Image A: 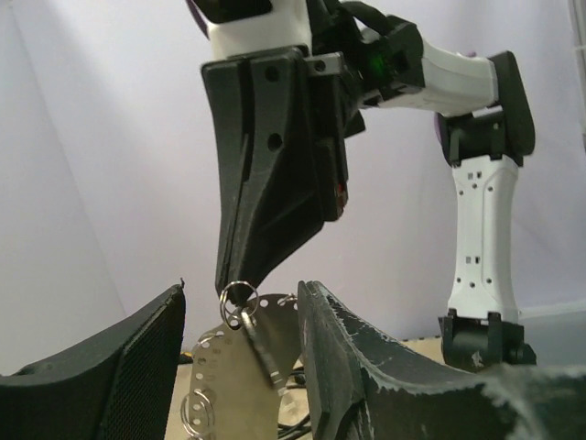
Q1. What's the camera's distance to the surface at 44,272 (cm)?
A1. 78.6 cm

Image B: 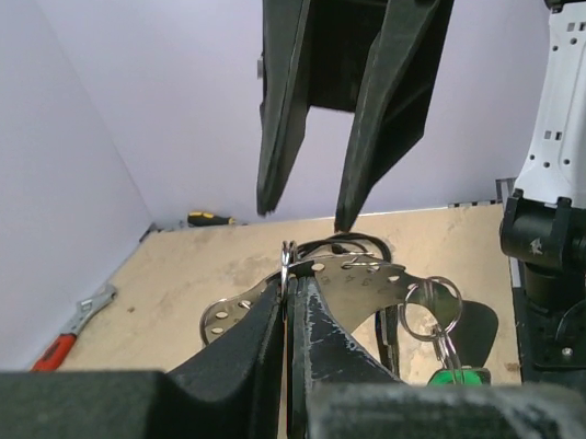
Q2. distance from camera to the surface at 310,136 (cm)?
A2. 84.2 cm

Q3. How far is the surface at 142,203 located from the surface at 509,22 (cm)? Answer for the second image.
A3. 80.3 cm

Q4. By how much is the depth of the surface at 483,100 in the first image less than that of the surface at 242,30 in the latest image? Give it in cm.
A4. 30.5 cm

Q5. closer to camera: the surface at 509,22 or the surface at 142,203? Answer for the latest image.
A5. the surface at 509,22

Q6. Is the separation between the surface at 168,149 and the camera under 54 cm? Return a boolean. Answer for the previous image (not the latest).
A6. false

